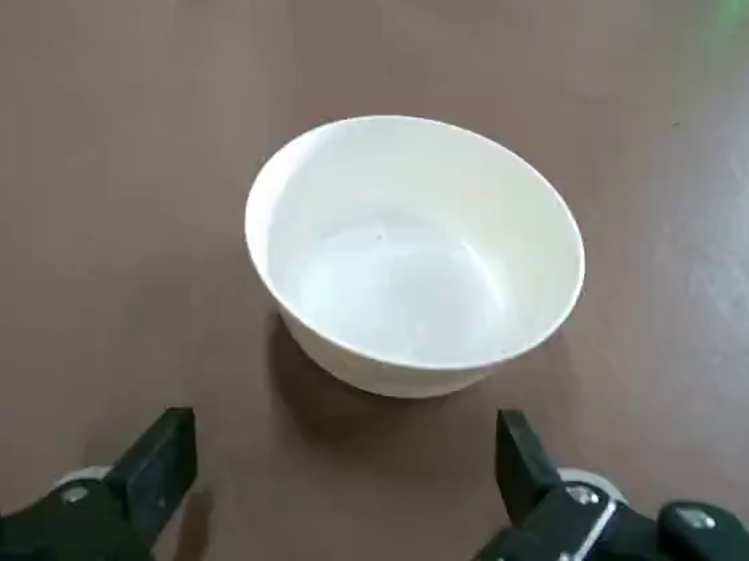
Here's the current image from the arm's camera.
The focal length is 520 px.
Relative to my fingertips, how far to the side is the white bowl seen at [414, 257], in m? -> 0.024 m right
How far does the hand have to reach forward to get level with the white bowl, in m? -> 0.076 m
Tell me the up/down offset of the white bowl relative to the end effector's line of sight in the wrist image. [m] -> 0.038 m up
